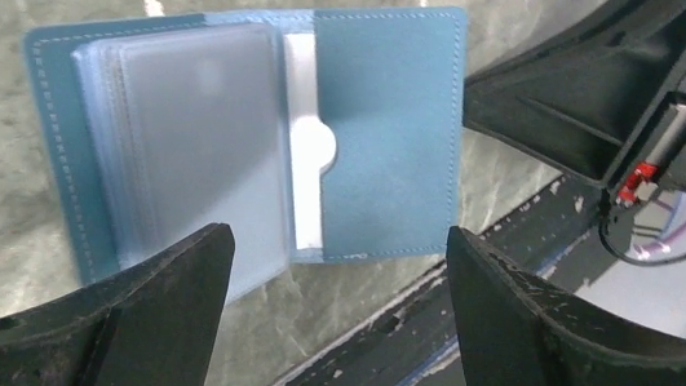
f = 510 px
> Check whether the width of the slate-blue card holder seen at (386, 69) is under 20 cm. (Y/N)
Y
